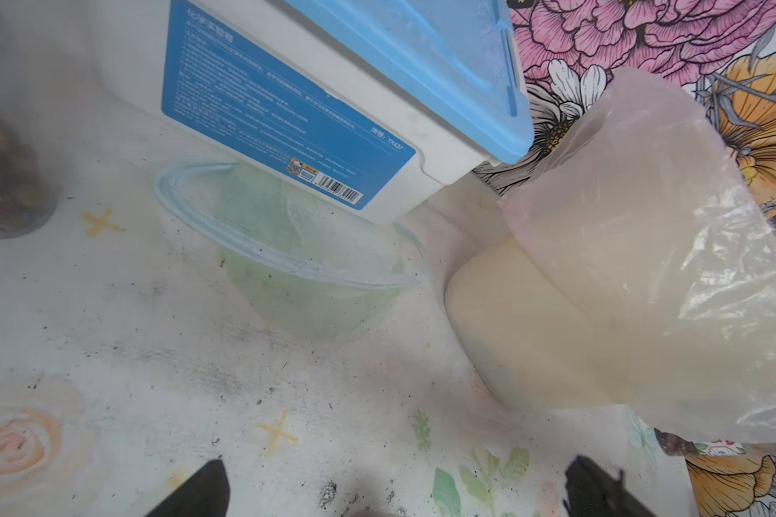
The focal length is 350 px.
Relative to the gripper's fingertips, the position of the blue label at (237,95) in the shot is higher.
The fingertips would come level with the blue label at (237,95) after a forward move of 21.9 cm.
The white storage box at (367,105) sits 23.4 cm from the gripper's fingertips.
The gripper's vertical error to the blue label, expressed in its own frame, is 9.0 cm up.
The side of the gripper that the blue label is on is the left.
